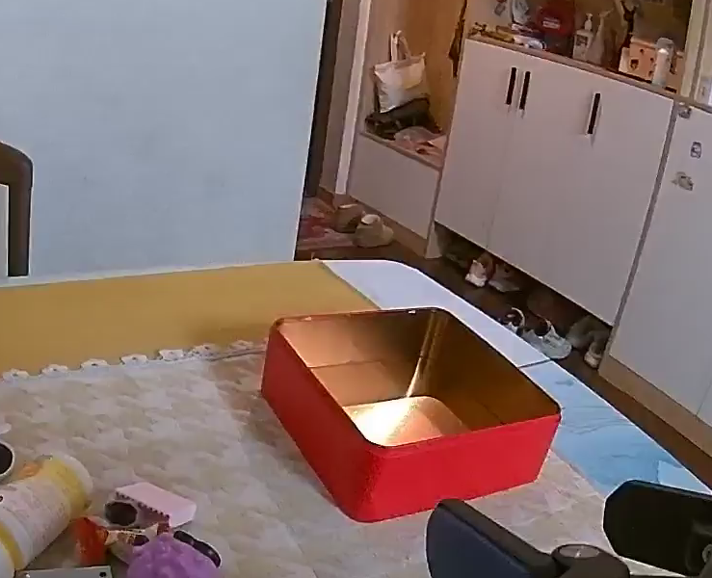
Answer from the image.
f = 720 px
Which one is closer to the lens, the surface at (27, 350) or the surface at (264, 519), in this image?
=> surface at (264, 519)
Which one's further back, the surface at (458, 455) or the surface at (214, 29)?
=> surface at (214, 29)
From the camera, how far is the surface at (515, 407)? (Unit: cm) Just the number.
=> 59.6
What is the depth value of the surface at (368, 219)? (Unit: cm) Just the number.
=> 317.9
